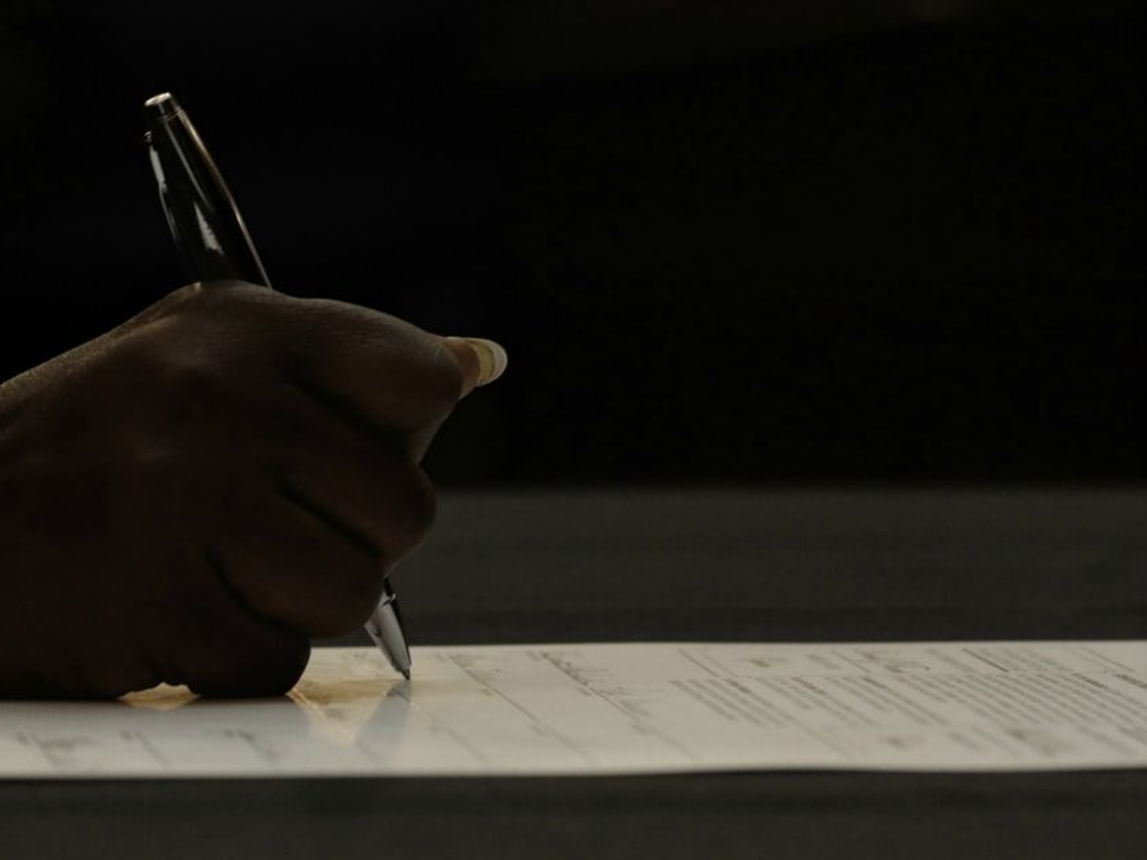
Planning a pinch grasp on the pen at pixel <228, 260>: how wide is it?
0.012 meters wide.
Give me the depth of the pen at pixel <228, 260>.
Maybe 0.627 meters.
